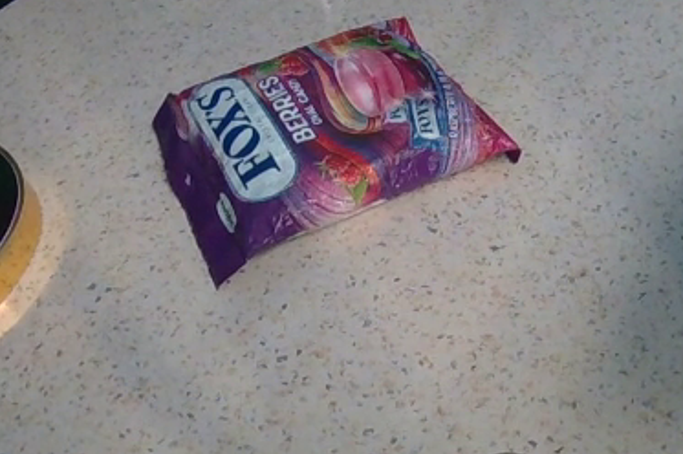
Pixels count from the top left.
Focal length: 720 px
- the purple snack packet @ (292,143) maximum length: 15 cm
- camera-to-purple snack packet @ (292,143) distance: 35 cm
